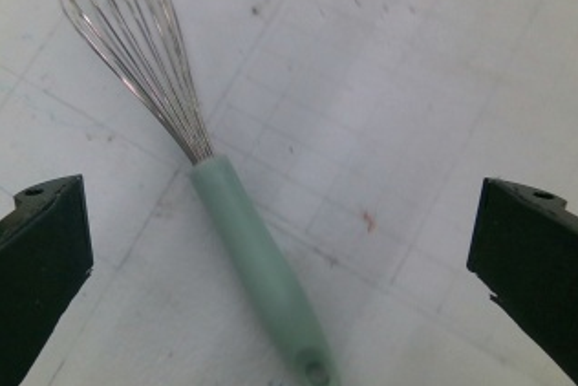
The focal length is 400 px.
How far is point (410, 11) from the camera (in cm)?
22.0
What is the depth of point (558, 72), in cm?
20.0
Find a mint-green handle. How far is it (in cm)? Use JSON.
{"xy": [267, 277], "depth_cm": 20.1}
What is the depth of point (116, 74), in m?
0.243
